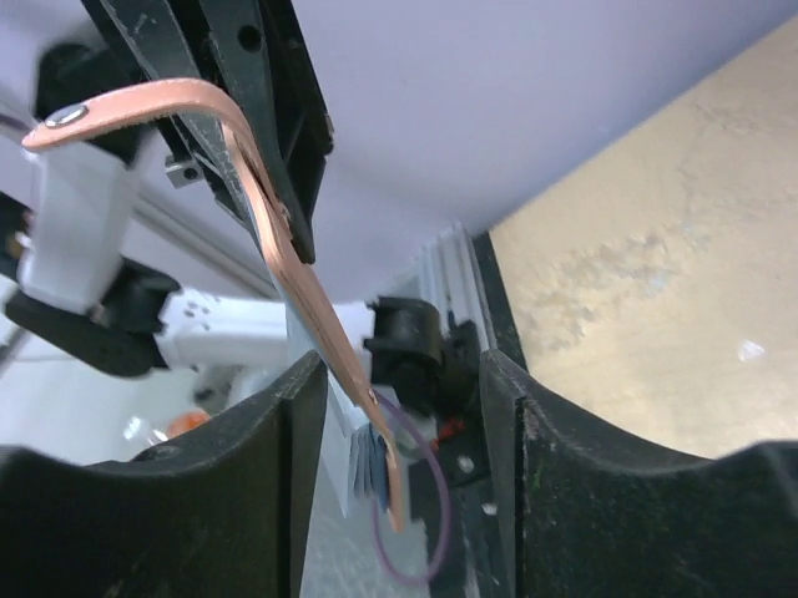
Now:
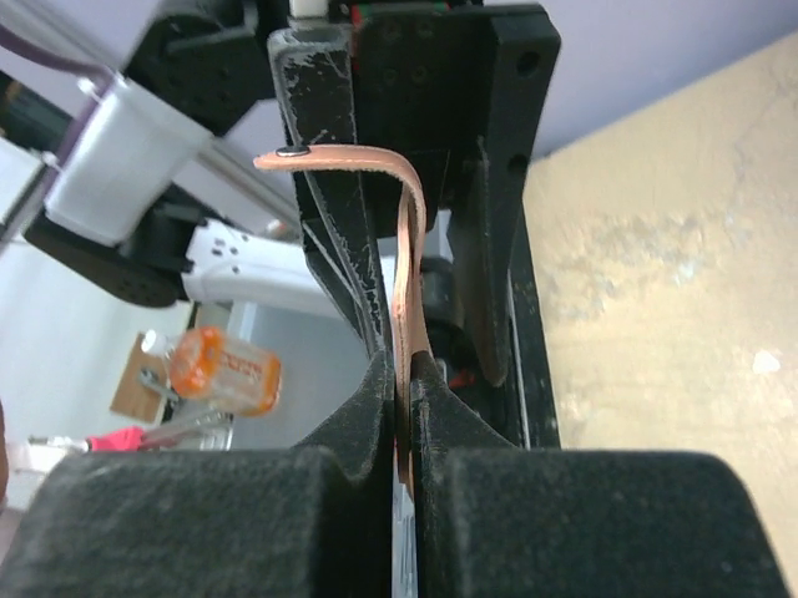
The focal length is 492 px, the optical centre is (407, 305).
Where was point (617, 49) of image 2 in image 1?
[558, 108]
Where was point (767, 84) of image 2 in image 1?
[695, 115]
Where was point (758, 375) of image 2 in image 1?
[745, 364]
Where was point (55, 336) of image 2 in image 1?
hidden
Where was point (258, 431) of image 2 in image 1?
hidden
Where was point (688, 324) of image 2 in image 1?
[667, 330]
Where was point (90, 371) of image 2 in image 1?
hidden
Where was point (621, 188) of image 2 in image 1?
[583, 224]
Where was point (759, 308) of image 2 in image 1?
[732, 300]
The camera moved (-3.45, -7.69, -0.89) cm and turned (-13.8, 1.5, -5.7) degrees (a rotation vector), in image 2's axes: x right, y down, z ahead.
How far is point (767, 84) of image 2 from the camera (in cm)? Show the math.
Same point in image 1: (695, 115)
Lens distortion: small
With the camera's turn undone = (695, 115) rotated by (13.8, -1.5, 5.7) degrees = (739, 1)
Disparity in y = 1 - 84 = -83 px
Pixels from centre = 1 - 305 = -304 px
Depth = (focal length × move down - pixels from centre × move ahead) / disparity = (492 × (-7.69) - (-304) × (-0.89)) / (-83) = (-3783.48 - 270.56) / (-83) = -4054.04 / (-83) = 48.8 cm
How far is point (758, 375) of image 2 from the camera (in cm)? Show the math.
Same point in image 1: (745, 364)
Lens distortion: small
With the camera's turn undone = (745, 364) rotated by (13.8, -1.5, 5.7) degrees = (722, 277)
Disparity in y = 277 - 375 = -98 px
Pixels from centre = 277 - 305 = -28 px
Depth = (focal length × move down - pixels from centre × move ahead) / disparity = (492 × (-7.69) - (-28) × (-0.89)) / (-98) = (-3783.48 - 24.92) / (-98) = -3808.4 / (-98) = 38.9 cm
